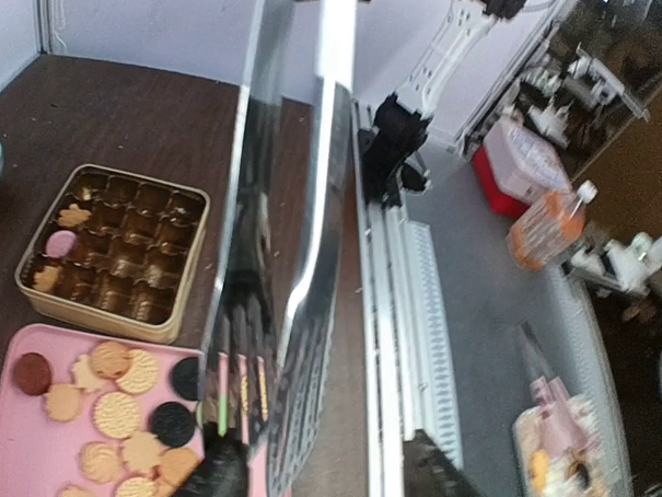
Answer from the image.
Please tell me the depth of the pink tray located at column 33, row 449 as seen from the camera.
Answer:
250 mm
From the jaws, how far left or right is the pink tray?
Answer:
283 mm to the left
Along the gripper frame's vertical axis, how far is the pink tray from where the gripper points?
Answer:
187 mm down
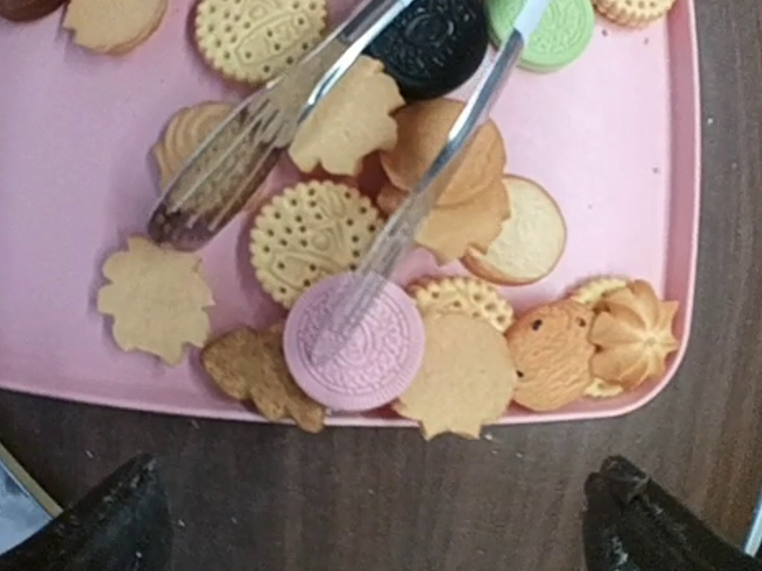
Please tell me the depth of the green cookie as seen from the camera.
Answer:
194 mm
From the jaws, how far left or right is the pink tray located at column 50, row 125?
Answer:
125 mm to the left
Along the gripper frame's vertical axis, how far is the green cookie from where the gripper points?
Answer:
67 mm up
